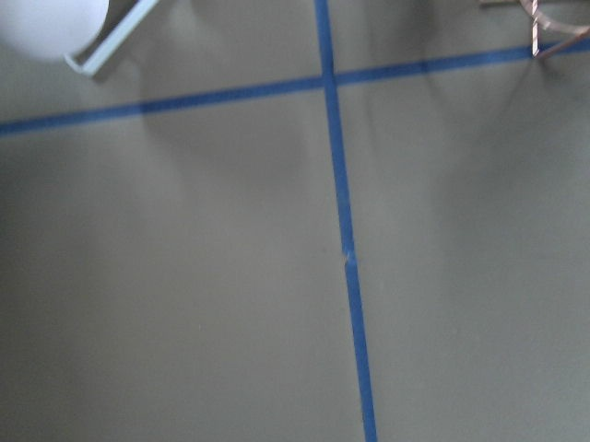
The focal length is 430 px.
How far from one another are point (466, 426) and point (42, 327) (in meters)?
0.372

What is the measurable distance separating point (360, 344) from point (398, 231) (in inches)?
3.91

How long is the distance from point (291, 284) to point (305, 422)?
12.0 centimetres

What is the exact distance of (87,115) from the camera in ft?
1.169

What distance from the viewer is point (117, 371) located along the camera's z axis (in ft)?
1.221

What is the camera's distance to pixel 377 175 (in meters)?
0.347

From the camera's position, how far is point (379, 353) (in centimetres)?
35.7

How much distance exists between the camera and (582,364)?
34.7 centimetres

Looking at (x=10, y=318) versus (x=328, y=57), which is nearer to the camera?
(x=328, y=57)

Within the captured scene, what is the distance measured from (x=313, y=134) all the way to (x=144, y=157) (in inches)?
5.59

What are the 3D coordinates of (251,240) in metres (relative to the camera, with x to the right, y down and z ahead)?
(-0.037, 0.014, 0.357)

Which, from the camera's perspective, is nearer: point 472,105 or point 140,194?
point 472,105

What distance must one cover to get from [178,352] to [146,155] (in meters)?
0.169

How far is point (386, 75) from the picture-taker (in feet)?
1.117

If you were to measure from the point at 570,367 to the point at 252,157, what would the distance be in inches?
12.28

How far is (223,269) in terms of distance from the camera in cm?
36.0

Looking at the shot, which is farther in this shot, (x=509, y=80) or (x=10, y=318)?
(x=10, y=318)

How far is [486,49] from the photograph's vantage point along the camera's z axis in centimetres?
33.3

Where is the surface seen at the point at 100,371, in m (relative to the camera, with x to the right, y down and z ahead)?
(-0.169, 0.129, 0.373)

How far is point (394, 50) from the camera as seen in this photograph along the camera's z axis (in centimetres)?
33.8

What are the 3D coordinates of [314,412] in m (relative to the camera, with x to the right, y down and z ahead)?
(0.016, 0.160, 0.364)
